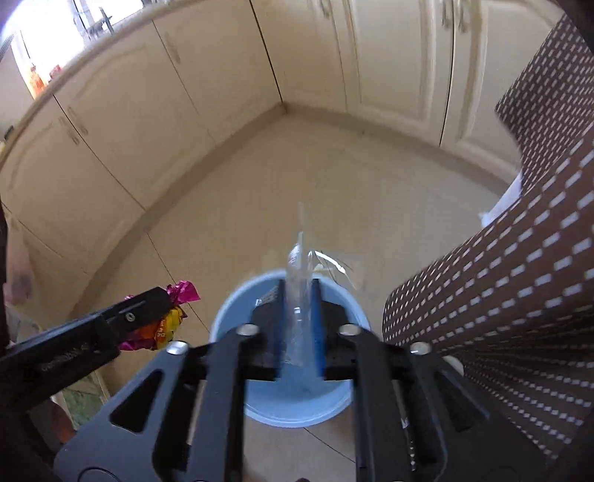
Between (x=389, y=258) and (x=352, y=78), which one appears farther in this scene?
(x=352, y=78)

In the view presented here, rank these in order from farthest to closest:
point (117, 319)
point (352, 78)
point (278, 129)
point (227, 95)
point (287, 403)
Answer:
point (278, 129) → point (227, 95) → point (352, 78) → point (287, 403) → point (117, 319)

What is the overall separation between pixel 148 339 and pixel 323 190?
28.12 inches

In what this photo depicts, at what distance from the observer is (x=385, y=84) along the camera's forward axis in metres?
0.62

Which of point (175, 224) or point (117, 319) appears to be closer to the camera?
point (117, 319)

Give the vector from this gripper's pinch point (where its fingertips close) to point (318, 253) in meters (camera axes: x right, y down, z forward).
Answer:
(0.055, 0.033, 0.519)

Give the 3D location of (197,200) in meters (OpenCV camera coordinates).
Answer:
(-0.426, -0.119, 0.897)

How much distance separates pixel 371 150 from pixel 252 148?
53.8 centimetres

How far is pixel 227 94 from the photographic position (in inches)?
33.20

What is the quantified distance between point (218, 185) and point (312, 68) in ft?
2.08

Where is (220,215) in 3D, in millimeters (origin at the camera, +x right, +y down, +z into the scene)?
(-287, -46, 813)

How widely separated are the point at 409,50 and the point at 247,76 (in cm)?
70.3

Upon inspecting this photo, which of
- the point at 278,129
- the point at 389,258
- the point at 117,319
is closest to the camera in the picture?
the point at 117,319

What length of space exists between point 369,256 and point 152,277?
76.4 cm

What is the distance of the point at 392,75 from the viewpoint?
577mm

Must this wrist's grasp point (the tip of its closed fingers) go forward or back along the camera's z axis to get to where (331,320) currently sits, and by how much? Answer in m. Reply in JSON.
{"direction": "back", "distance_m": 0.039}

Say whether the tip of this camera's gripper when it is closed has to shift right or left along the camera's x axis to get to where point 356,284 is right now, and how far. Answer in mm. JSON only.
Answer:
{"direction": "right", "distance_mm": 151}

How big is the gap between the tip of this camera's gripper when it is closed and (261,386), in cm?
40.4

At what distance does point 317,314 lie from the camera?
0.10 m

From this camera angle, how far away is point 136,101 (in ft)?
1.88

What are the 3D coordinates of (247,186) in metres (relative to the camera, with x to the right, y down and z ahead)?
(-0.197, -0.165, 0.869)

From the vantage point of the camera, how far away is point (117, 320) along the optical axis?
95 mm

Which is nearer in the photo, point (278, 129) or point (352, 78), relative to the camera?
point (352, 78)

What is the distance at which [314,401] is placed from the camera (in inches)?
14.05

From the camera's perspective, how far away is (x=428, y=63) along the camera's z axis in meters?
0.46

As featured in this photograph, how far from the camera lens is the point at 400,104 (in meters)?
0.65

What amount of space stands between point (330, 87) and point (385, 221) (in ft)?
1.92
